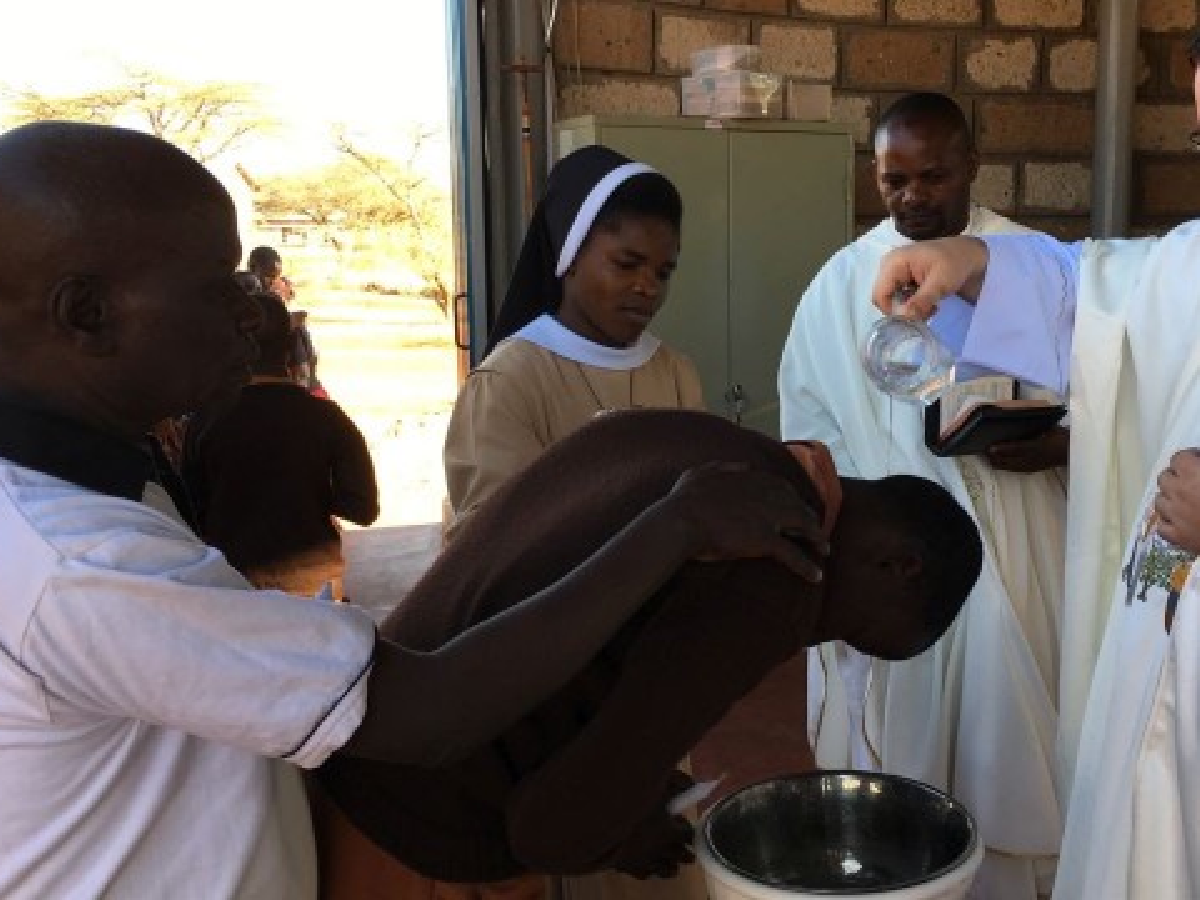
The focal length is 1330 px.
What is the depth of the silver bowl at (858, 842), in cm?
175.8
